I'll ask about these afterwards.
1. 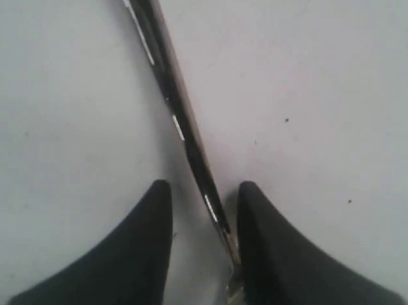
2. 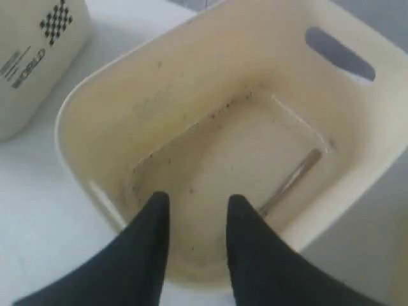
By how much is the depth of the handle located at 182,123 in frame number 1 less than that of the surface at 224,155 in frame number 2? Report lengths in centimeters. 23.8 centimeters.
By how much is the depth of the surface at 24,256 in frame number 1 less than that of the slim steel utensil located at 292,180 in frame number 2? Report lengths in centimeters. 20.6 centimeters.
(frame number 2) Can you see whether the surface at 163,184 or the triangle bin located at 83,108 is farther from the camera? The surface at 163,184.
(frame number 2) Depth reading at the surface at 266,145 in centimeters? Approximately 36.3 centimeters.
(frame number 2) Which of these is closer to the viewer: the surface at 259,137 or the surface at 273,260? The surface at 273,260.
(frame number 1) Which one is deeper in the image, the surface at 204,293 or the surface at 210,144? The surface at 204,293.
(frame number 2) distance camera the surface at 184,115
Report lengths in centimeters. Approximately 35.1 centimeters.
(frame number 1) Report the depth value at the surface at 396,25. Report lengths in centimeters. Approximately 11.8 centimeters.
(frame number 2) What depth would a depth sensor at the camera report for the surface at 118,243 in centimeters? Approximately 8.5 centimeters.
